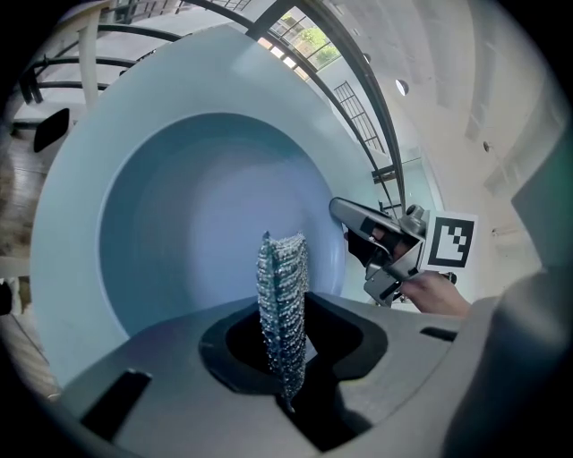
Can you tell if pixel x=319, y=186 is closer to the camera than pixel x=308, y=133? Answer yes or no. Yes
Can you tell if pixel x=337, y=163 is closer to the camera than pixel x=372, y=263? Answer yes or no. No
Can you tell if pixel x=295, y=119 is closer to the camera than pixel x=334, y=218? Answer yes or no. No
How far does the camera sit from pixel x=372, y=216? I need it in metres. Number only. 0.17
